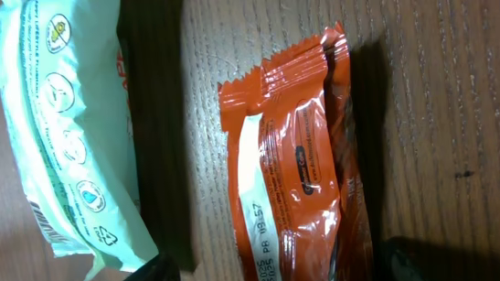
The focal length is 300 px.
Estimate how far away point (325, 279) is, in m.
0.080
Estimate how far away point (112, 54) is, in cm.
10.7
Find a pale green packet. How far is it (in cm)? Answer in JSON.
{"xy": [57, 54], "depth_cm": 9.5}
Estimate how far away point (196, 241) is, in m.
0.126
